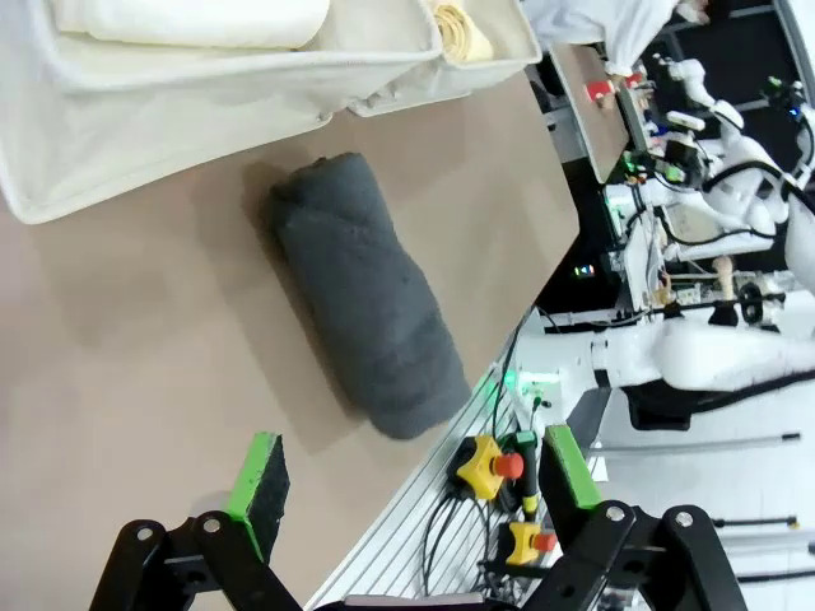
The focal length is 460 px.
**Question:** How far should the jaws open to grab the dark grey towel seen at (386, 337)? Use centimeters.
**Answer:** About 8.4 cm, judging by the image.

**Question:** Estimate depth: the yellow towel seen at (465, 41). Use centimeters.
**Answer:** I'd estimate 37.3 cm.

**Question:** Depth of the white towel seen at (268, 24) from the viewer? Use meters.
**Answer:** It's about 0.265 m away.

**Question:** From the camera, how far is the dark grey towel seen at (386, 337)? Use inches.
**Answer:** I'd say 12.6 in.

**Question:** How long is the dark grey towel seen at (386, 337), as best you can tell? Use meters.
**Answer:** Looks like 0.205 m.

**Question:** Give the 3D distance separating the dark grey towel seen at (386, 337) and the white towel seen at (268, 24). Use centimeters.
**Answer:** ~23.7 cm

